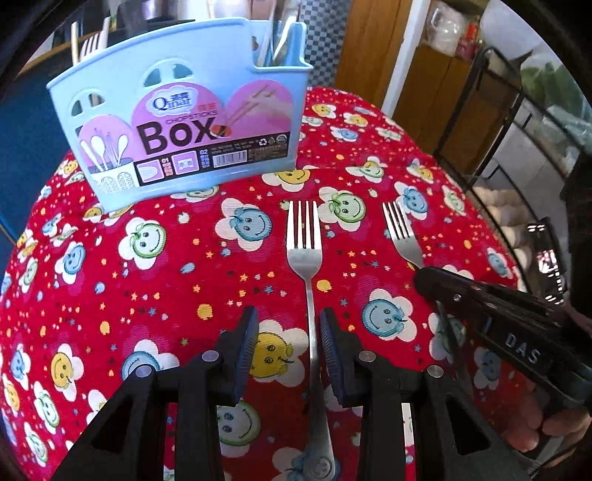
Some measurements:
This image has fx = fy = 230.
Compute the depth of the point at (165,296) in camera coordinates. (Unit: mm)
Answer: The depth of the point at (165,296) is 121 mm.
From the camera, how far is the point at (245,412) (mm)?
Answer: The point at (245,412) appears at a camera distance of 92 mm.
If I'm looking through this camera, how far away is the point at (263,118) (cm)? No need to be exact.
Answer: The point at (263,118) has a depth from the camera of 14 cm.
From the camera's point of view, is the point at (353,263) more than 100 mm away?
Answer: Yes
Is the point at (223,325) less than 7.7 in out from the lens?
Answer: Yes
